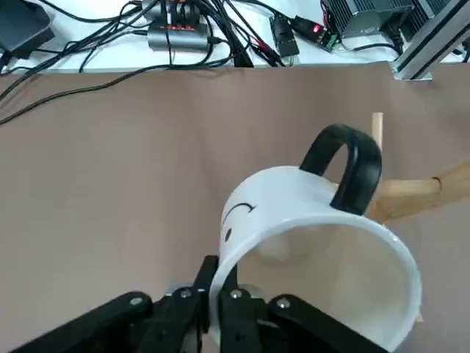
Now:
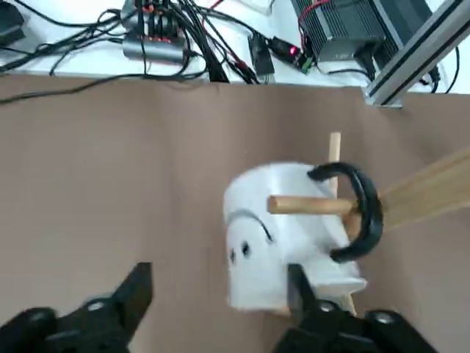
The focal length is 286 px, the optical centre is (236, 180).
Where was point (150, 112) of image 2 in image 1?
[180, 102]
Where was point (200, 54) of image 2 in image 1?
[224, 40]
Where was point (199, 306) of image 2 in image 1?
hidden
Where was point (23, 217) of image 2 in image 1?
[72, 211]
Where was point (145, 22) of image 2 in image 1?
[168, 11]
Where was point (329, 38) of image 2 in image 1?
[354, 13]
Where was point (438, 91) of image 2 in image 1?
[469, 60]
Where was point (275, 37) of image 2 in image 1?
[297, 16]
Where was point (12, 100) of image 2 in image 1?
[49, 99]
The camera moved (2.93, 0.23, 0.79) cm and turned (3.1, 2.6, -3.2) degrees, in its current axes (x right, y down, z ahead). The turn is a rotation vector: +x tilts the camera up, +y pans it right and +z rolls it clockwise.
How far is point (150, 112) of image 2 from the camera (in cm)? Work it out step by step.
Same point in image 1: (180, 102)
Lens distortion: small
Corrected for the turn = (180, 102) rotated by (-3.1, -2.6, 3.2) degrees = (171, 114)
Parallax in x = 171 - 150 = 21 px
Pixels from centre = 171 - 236 = -65 px
Depth = (focal length · move right - pixels from centre · move ahead) / parallax = (286 · 2.93 - (-65) · 0.79) / 21 = (837.98 - (-51.35)) / 21 = 889.33 / 21 = 42.3 cm
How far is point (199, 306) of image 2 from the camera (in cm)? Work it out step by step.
Same point in image 1: hidden, so can't triangulate
Depth by eye ≈ 34.1 cm
